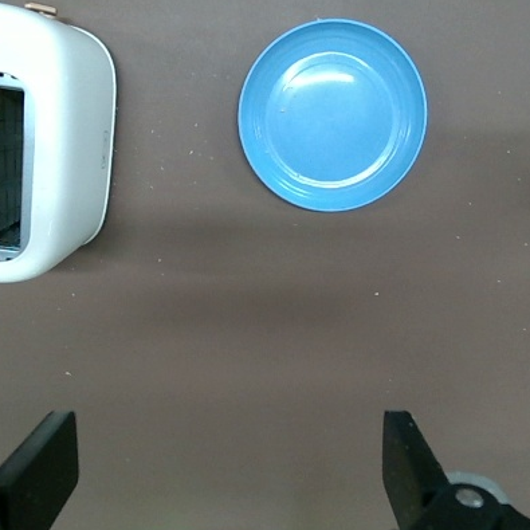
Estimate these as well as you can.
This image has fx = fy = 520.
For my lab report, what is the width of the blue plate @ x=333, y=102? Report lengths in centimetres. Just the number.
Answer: 19.5
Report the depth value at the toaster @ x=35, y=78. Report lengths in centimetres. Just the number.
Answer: 39.3
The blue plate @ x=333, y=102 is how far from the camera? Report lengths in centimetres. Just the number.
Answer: 55.7
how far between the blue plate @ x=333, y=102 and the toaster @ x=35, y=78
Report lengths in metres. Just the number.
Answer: 0.298
